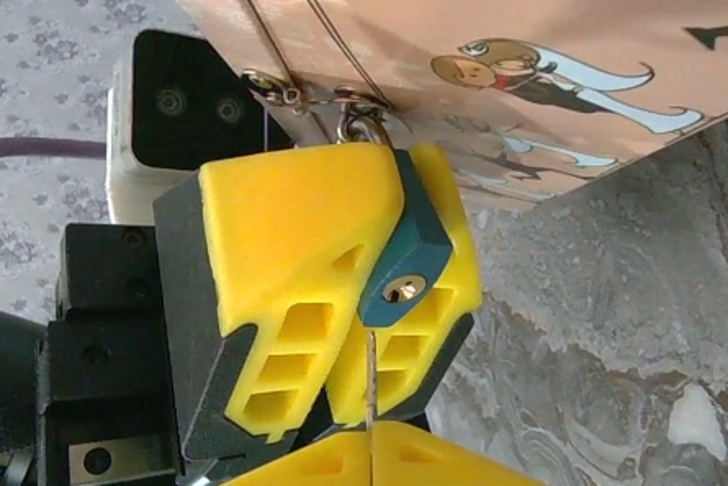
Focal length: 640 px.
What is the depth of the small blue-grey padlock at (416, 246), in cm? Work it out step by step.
True size ≈ 1.1 cm
Opposite edges: (390, 240), (451, 254)
Apparent size = sqrt((451 - 390)^2 + (254 - 240)^2) = 63 px
Depth = focal length * true size / apparent size = 640 * 1.1 / 63 = 11.2 cm
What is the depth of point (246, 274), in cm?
10.6
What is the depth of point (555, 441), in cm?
23.8
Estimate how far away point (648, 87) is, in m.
0.08
